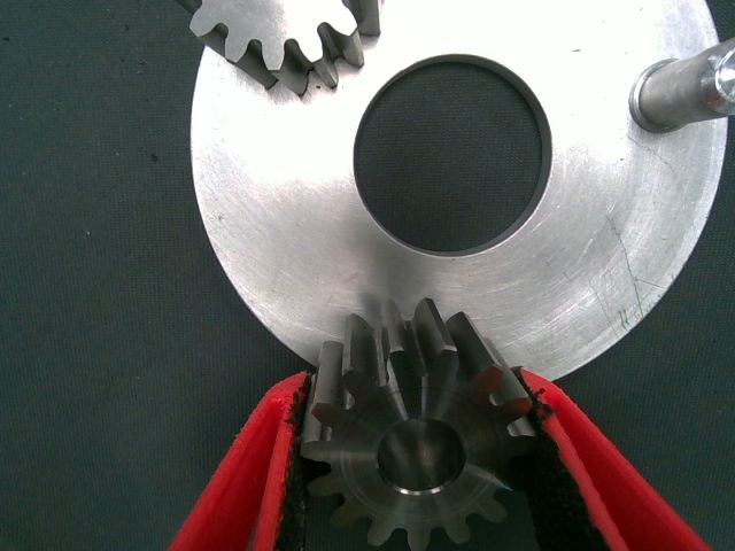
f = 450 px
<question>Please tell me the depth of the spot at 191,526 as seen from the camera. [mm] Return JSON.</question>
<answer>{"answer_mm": 59}</answer>
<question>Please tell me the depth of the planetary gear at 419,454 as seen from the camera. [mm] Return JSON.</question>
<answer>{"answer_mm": 79}</answer>
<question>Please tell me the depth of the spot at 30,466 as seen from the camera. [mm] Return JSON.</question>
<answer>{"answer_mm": 146}</answer>
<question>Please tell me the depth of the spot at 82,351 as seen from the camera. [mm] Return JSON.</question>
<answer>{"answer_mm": 136}</answer>
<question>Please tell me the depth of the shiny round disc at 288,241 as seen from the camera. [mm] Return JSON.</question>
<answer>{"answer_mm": 122}</answer>
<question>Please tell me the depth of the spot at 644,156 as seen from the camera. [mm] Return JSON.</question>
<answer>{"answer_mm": 113}</answer>
